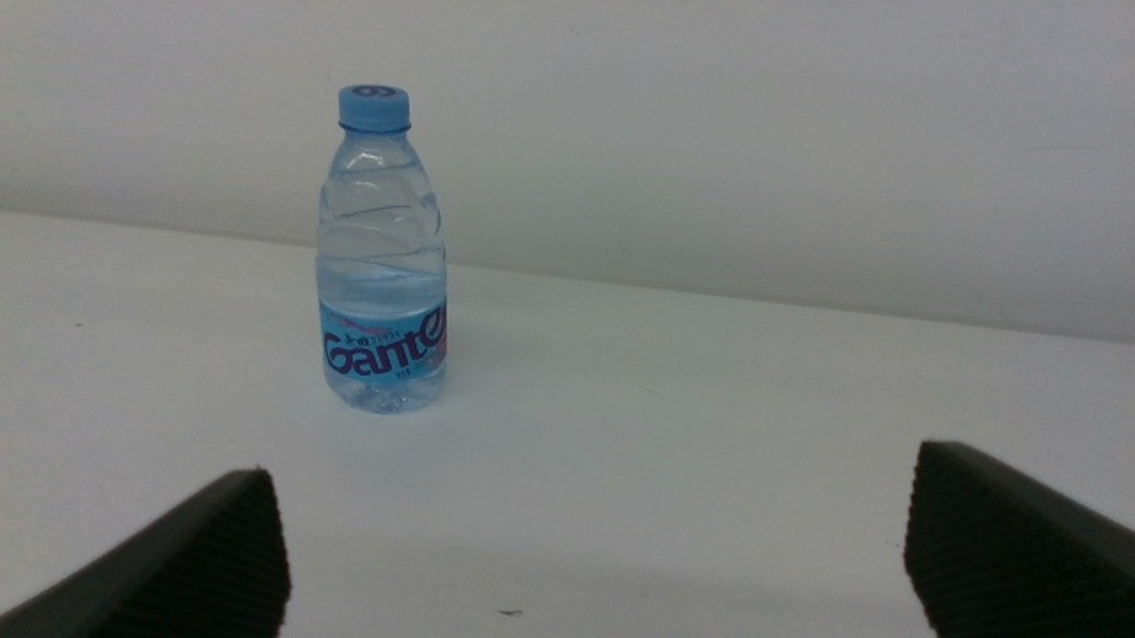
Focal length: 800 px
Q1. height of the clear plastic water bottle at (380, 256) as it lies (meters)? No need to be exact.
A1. about 0.16 meters

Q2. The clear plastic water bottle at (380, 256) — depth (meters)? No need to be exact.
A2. about 0.38 meters

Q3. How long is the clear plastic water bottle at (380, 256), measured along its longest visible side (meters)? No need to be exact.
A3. about 0.16 meters

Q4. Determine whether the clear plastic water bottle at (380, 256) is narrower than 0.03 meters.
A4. no

